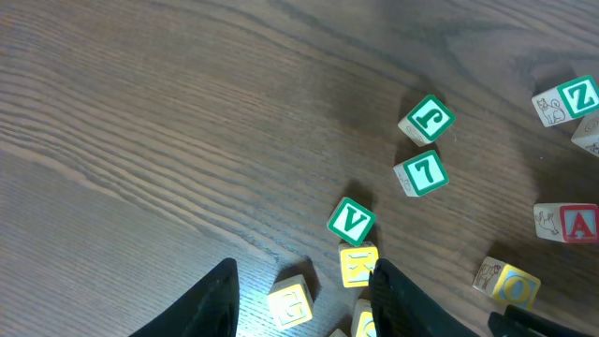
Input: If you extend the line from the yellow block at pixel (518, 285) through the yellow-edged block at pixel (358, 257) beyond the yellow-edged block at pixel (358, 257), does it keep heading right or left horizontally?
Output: left
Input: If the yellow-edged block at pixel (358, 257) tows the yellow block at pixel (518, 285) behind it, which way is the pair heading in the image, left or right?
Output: left
